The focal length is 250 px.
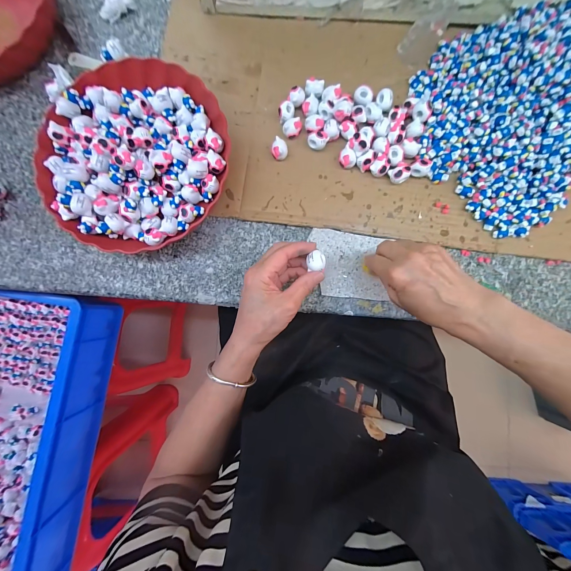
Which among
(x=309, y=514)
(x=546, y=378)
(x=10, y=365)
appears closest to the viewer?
(x=309, y=514)

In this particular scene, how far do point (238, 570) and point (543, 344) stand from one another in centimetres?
28.3

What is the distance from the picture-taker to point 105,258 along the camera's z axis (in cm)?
35.2

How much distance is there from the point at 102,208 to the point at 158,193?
0.067 metres

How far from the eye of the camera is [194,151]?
1.094 feet

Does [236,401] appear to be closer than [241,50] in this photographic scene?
Yes

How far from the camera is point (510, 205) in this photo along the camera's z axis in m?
0.335

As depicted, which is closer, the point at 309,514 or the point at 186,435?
the point at 309,514

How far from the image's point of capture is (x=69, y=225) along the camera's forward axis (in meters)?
0.320

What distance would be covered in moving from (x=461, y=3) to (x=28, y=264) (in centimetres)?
70.4

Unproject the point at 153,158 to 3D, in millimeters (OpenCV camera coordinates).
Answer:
(-159, -153, 305)

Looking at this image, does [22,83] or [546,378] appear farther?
[22,83]

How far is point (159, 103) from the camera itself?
1.044 ft

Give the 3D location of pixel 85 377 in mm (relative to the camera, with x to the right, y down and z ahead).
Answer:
(-406, 186, 513)

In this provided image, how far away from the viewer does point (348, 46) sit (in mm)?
370

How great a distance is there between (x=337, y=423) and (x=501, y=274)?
30.2 cm

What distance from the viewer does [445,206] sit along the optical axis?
1.132 feet

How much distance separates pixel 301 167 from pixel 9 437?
2.678ft

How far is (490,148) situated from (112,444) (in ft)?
3.526

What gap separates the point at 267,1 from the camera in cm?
36.2

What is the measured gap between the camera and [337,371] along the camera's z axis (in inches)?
17.82

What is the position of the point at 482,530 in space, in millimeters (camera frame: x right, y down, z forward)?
(130, 161, 166)

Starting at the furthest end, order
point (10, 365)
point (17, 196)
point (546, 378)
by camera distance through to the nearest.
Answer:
point (10, 365)
point (17, 196)
point (546, 378)
